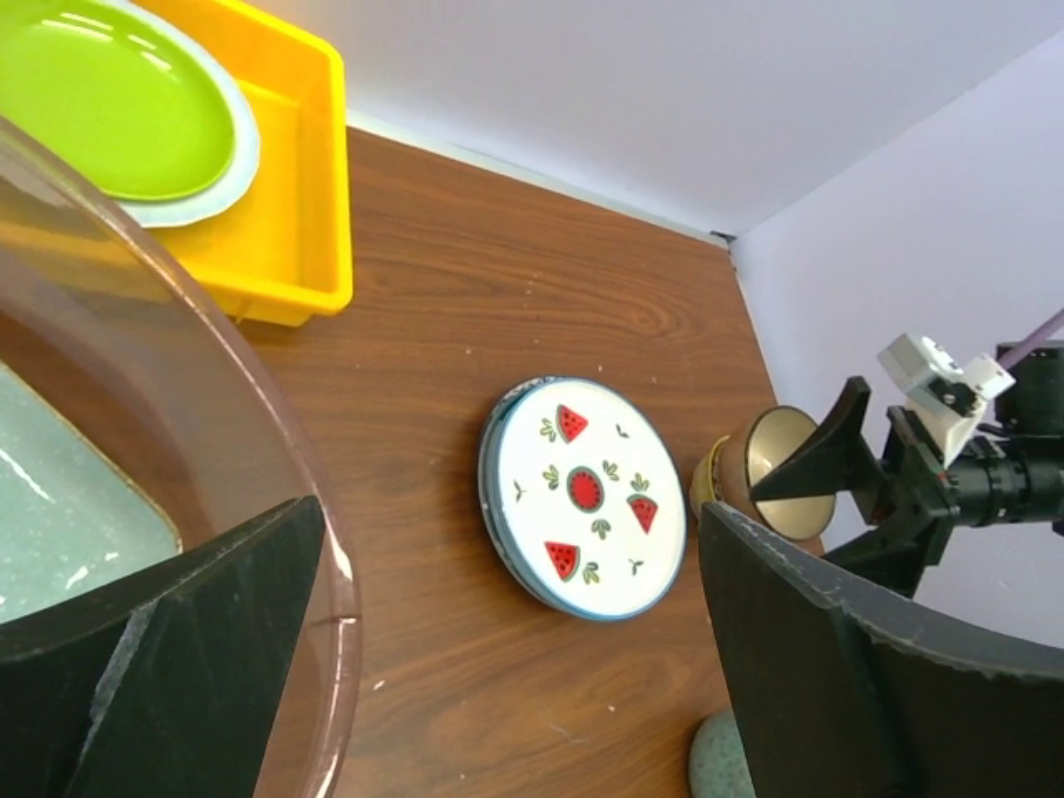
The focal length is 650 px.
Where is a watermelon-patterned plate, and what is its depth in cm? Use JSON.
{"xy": [582, 494], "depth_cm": 55.1}
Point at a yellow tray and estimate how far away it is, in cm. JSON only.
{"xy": [271, 258], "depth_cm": 48.9}
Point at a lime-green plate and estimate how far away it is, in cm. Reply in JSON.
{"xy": [108, 92], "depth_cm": 42.0}
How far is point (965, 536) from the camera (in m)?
0.788
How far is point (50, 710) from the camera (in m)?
0.065
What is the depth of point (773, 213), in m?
0.985
